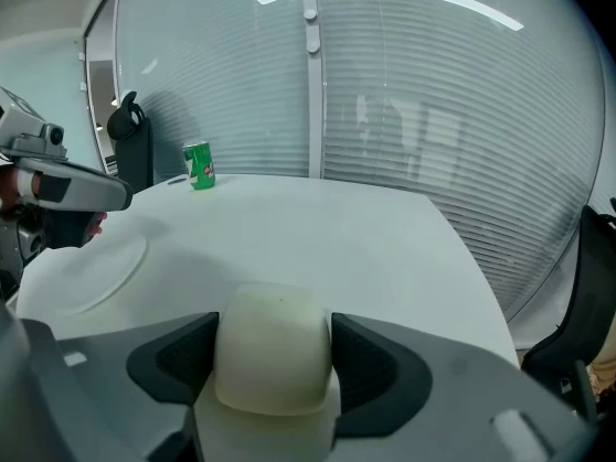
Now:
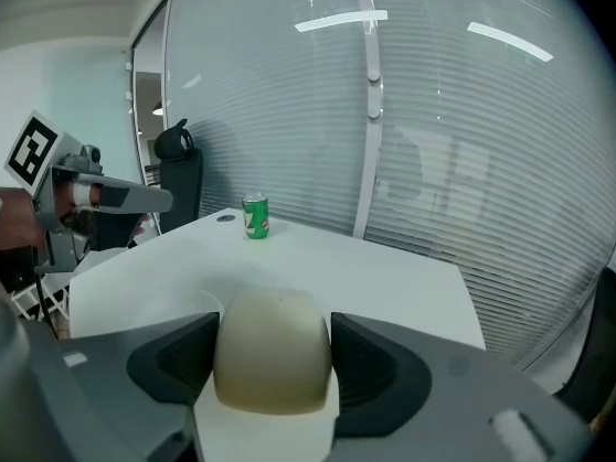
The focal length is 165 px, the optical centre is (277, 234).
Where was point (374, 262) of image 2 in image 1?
[326, 192]
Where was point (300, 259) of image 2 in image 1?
[244, 197]
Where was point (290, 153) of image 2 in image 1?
[236, 106]
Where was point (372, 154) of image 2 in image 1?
[315, 90]
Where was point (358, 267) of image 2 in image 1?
[306, 196]
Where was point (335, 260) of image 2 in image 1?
[281, 194]
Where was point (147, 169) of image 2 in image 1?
[108, 161]
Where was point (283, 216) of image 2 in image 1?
[235, 172]
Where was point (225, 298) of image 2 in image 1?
[155, 236]
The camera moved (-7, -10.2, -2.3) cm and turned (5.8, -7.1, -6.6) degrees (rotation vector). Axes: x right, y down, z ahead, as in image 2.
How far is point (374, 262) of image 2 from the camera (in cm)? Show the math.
In image 1: (326, 192)
Lens distortion: too large to triangulate
Depth by eye ≈ 33.9 cm
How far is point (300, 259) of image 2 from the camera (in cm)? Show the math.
In image 1: (244, 197)
Lens distortion: small
Corrected for the turn = (244, 197) rotated by (-5.8, 7.1, 6.6) degrees = (269, 212)
Disparity in y = 212 - 259 = -47 px
Pixels from centre = 212 - 234 = -22 px
Depth = (focal length * move down - pixels from centre * move ahead) / disparity = (165 * (-10.2) - (-22) * (-2.3)) / (-47) = (-1683 - 50.6) / (-47) = -1733.6 / (-47) = 36.9 cm
